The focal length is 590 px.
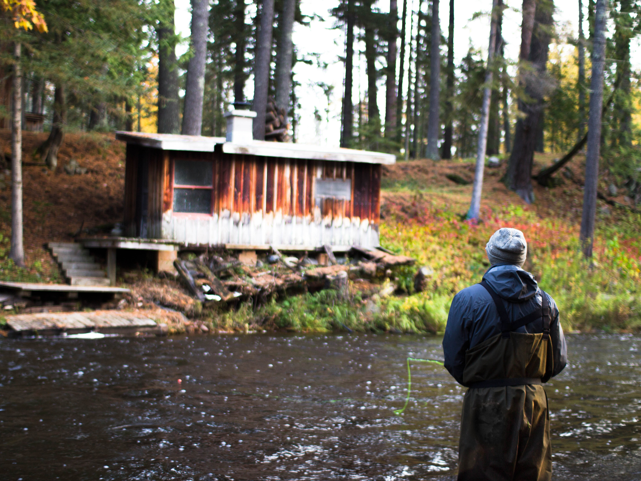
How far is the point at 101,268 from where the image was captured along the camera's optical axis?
550 inches

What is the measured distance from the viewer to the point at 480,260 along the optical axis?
17012mm

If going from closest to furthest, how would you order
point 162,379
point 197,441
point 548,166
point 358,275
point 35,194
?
point 197,441
point 162,379
point 358,275
point 35,194
point 548,166

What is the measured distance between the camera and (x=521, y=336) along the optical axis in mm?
3443

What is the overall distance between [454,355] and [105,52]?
1140 centimetres

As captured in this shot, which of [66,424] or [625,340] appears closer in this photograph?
[66,424]

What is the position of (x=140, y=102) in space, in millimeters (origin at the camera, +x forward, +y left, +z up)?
(31568, 9572, 7362)

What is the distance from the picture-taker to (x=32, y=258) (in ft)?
45.0

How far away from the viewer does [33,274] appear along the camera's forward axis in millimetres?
12957

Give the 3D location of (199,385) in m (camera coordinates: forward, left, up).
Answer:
(7.52, 1.54, -1.84)

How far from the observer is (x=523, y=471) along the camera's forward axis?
343 centimetres

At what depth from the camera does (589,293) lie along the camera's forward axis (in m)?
14.5

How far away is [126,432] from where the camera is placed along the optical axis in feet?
18.5

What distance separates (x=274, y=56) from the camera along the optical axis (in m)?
28.2

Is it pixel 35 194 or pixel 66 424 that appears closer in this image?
pixel 66 424

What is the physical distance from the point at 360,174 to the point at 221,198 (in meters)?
4.08

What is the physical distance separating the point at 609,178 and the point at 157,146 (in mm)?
18516

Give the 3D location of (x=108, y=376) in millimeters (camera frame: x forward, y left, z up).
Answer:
(7783, 2784, -1785)

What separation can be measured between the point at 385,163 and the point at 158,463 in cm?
1246

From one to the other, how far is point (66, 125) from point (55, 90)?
2441mm

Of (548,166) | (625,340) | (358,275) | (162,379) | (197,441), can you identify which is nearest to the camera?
(197,441)

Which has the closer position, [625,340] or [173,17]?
[625,340]

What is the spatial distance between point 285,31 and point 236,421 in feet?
61.3
